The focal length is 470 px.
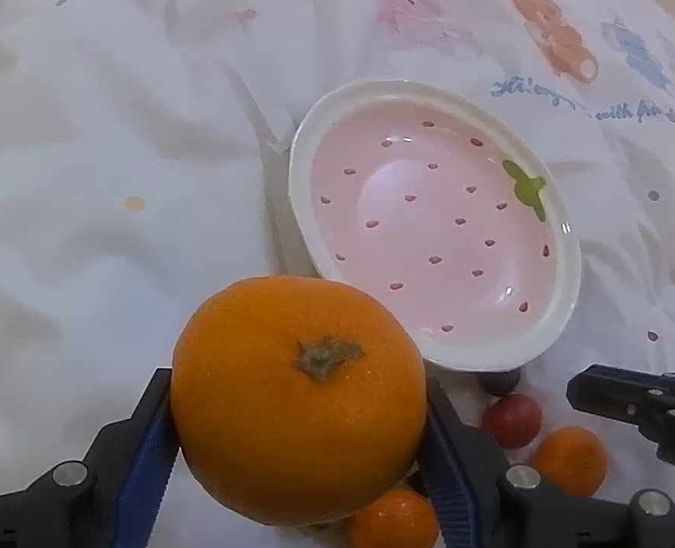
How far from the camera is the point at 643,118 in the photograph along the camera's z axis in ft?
1.299

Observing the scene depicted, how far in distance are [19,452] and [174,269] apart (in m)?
0.114

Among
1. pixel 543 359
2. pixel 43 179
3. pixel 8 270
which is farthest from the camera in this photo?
pixel 543 359

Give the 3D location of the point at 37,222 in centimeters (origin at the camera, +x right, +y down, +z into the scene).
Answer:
(-14.7, -2.5, 19.9)

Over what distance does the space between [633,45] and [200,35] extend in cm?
51.4

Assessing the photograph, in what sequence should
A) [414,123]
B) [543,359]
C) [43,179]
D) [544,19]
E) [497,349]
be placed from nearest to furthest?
[43,179] < [497,349] < [543,359] < [414,123] < [544,19]

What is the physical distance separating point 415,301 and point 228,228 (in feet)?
0.361

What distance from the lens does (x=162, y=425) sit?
0.091 m

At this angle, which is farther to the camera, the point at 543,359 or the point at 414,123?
the point at 414,123

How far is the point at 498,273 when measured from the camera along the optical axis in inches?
11.54

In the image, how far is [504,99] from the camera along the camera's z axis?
347 millimetres

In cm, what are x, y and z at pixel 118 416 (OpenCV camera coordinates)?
(-9.0, 6.0, 17.6)

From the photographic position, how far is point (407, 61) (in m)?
0.338

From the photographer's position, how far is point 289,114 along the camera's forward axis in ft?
0.903

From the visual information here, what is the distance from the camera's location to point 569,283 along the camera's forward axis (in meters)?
0.279

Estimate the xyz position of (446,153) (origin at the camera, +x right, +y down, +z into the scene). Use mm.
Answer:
(77, -83, 319)

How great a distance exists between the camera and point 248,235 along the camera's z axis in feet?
0.784

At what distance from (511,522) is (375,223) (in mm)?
221

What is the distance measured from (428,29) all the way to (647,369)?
0.323 m

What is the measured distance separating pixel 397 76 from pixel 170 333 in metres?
0.244

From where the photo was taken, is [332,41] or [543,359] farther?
[332,41]

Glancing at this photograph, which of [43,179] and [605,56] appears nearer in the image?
[43,179]

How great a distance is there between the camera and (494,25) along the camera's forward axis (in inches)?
15.11
